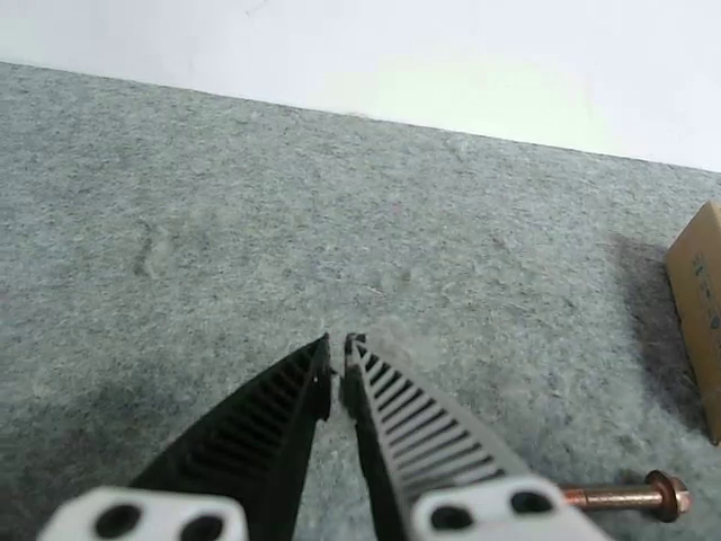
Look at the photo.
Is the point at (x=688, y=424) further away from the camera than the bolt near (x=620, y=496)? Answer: yes
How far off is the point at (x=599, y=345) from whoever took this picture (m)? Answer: 0.282 m
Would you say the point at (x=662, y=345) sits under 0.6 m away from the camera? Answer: yes
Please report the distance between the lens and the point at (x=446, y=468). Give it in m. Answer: 0.083 m
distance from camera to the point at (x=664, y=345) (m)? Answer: 0.293 m
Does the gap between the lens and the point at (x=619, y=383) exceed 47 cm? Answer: no
